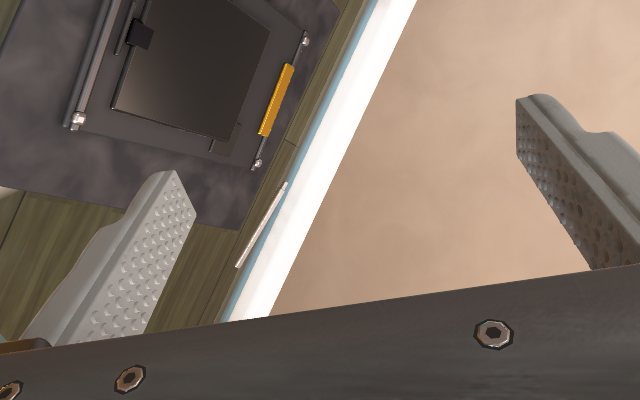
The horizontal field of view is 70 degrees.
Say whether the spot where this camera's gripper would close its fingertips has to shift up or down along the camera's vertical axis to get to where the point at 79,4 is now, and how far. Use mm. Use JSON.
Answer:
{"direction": "up", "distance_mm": 130}

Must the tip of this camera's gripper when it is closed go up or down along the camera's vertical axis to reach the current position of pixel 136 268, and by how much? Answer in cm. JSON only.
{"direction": "down", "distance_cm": 3.1}

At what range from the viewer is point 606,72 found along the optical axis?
6.081 ft

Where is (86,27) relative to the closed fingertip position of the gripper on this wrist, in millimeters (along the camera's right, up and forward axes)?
(-183, 118, 193)

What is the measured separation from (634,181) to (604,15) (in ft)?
7.381

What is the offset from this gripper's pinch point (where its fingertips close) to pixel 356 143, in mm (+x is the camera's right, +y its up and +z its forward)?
(175, 269, 2128)

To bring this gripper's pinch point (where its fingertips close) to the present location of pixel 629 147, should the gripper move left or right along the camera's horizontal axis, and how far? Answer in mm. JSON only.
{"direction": "right", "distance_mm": 63}

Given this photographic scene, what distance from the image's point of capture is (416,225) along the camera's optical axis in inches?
81.89

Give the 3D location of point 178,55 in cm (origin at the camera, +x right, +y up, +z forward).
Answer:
(-12.5, 12.8, 40.5)

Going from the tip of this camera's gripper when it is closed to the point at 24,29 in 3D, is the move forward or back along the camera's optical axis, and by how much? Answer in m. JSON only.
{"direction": "forward", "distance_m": 0.160}

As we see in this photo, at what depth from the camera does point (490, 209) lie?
1955 mm

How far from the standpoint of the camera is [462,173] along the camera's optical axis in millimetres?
2031

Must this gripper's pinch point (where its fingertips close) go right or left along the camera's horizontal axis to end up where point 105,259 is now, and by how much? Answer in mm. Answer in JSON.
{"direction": "left", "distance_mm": 62}

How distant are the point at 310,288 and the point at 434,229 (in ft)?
2.197

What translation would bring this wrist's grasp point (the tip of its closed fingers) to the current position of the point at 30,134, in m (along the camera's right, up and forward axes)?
(-0.224, 0.037, 0.191)

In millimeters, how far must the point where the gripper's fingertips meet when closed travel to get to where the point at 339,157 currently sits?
555

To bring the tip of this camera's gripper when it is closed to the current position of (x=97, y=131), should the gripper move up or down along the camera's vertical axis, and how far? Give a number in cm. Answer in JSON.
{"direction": "up", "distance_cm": 4.4}

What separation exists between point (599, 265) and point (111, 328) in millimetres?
111

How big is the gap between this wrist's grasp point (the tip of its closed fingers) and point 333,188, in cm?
214.2

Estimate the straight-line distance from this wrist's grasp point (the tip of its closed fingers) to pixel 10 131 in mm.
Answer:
294
